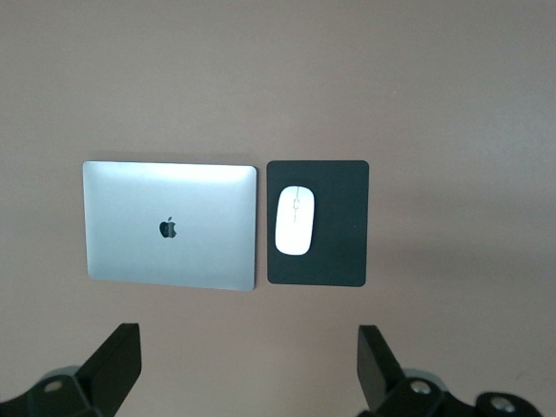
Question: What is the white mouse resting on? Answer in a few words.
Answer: A dark mouse pad.

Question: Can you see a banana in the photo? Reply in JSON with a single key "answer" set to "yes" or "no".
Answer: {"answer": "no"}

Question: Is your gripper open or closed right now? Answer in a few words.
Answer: It is open.

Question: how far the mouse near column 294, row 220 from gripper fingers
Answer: approx. 440mm

